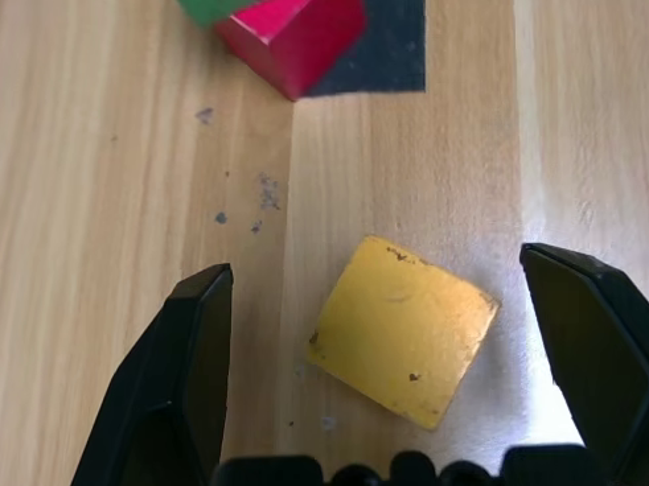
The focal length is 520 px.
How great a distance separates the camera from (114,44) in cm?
21.2

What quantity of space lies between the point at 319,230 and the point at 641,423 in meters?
0.118

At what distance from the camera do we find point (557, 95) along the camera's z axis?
0.581 ft

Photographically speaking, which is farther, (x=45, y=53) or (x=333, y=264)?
(x=45, y=53)

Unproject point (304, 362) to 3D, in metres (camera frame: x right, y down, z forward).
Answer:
(-0.007, 0.039, 0.170)

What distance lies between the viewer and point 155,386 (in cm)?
7.9

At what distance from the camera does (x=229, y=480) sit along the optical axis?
0.061 meters

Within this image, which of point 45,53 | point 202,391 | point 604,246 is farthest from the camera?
point 45,53

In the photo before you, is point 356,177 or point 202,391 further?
point 356,177

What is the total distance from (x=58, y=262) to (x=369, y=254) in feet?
0.408

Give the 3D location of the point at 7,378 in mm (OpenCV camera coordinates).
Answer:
(-115, 49, 186)

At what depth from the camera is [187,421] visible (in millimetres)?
79

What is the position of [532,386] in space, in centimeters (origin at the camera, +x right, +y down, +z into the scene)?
(6.3, 4.3, 15.8)

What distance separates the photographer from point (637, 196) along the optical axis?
0.166 meters

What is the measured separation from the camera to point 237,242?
7.23 inches

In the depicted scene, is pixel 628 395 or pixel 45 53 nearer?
pixel 628 395

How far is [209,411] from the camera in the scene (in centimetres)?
9.3

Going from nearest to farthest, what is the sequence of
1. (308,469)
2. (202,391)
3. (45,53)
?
(308,469) < (202,391) < (45,53)

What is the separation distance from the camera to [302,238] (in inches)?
7.10

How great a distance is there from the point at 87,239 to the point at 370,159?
109 mm

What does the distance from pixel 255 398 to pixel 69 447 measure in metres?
0.068

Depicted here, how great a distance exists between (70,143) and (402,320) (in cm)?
15.2

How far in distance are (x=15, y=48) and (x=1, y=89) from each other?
0.063 ft
